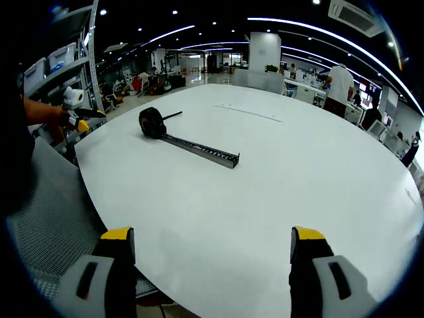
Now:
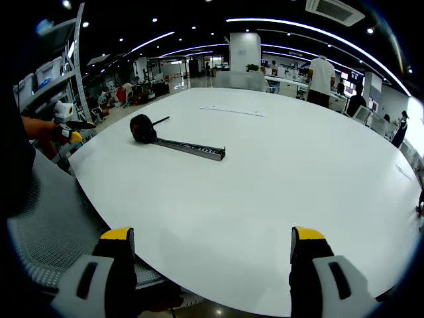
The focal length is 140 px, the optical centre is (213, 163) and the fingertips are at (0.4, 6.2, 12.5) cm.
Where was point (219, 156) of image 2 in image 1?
[231, 163]
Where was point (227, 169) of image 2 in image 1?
[239, 177]
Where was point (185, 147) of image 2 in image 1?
[196, 148]
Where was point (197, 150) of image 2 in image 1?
[208, 153]
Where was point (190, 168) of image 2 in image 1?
[199, 173]
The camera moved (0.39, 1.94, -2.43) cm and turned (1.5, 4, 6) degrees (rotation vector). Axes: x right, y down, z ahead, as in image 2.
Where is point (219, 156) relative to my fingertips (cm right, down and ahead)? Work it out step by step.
Same point in image 1: (231, 163)
Lens distortion: small
Corrected for the turn = (231, 163) rotated by (-1.5, -4, -6) degrees = (221, 165)
Shift in y = 165 - 156 = 9 px, too small to triangulate
Depth by eye: about 31.2 cm
Right of the camera = (x - centre x) * depth / focal length = (219 - 213) * 31.2 / 140 = 1.3 cm
Down from the camera = (y - centre y) * depth / focal length = (156 - 163) * 31.2 / 140 = -1.6 cm
From the fingertips = (right, down, depth) - fingertips = (1.3, -1.6, 31.2) - (0.4, 6.2, 12.5) = (0.9, -7.8, 18.7) cm
Between the fingers? no
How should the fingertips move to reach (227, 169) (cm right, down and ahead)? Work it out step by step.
Same point in image 1: (239, 177)
Lens distortion: small
Corrected for the turn = (239, 177) rotated by (-1.5, -4, -6) degrees = (231, 178)
Shift in y = 178 - 169 = 9 px, too small to triangulate
Depth by eye: about 29.6 cm
Right of the camera = (x - centre x) * depth / focal length = (227 - 213) * 29.6 / 140 = 3.0 cm
Down from the camera = (y - centre y) * depth / focal length = (169 - 163) * 29.6 / 140 = 1.3 cm
From the fingertips = (right, down, depth) - fingertips = (3.0, 1.3, 29.6) - (0.4, 6.2, 12.5) = (2.6, -4.9, 17.1) cm
Between the fingers? no
